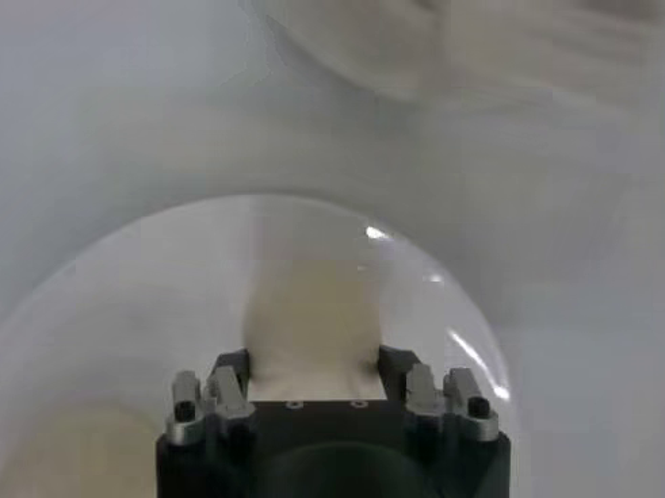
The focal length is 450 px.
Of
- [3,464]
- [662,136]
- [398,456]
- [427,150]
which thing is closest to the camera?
[398,456]

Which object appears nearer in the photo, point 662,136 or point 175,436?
point 175,436

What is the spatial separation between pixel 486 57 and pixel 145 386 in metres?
0.293

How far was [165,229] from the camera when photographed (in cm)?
21.6

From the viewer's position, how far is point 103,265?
20.9 cm

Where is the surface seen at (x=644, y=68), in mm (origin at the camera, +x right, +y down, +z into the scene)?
(224, -131, 342)

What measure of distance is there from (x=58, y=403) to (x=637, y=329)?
0.379 meters

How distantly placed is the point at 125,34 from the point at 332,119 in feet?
0.411

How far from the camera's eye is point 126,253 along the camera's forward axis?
0.698 feet

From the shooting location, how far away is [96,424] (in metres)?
0.221

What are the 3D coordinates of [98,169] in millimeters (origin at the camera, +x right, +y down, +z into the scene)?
(-127, -43, 232)

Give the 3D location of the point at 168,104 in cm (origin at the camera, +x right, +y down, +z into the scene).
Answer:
(-9.2, -8.1, 24.4)

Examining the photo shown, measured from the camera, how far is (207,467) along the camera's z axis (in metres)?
0.131

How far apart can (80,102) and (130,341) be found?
131 mm

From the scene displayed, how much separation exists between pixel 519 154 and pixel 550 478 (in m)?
0.221

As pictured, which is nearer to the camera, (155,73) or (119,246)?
(119,246)

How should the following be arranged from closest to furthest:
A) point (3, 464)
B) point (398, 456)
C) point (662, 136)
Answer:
point (398, 456) < point (3, 464) < point (662, 136)

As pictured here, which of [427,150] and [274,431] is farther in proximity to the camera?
[427,150]

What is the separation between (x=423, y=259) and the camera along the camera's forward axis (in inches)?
10.27

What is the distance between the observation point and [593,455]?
12.75 inches

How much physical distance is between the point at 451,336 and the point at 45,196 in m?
0.241

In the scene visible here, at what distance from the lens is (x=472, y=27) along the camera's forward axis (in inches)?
11.83

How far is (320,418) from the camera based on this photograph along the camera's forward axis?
0.507ft
